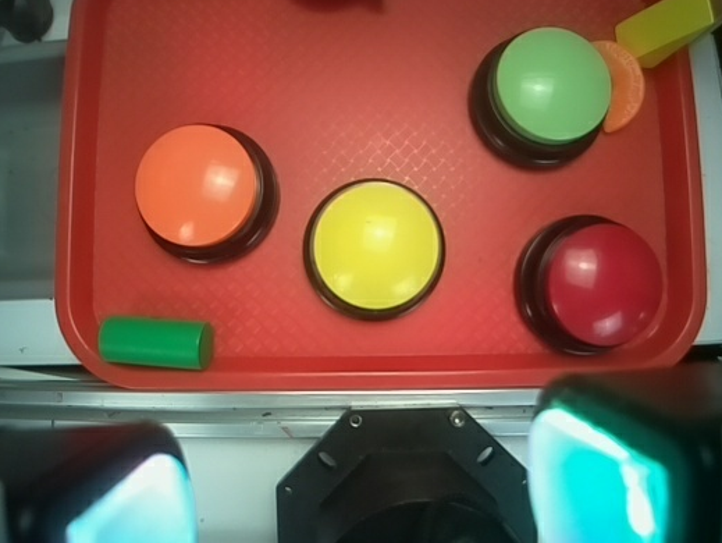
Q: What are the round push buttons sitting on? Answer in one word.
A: Tray
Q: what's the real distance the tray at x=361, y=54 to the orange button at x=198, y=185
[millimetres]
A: 142
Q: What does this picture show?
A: A view from above of a red tray holding four dome-shaped push buttons in orange, yellow, light green and red, along with a green cylinder and a few other small items, with parts of a gripper at the bottom edge.
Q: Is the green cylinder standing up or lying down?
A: Lying on its side
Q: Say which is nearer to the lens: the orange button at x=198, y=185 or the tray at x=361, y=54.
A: orange button
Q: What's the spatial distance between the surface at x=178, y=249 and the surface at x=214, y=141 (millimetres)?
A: 66
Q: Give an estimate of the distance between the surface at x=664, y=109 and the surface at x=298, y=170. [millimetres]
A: 254
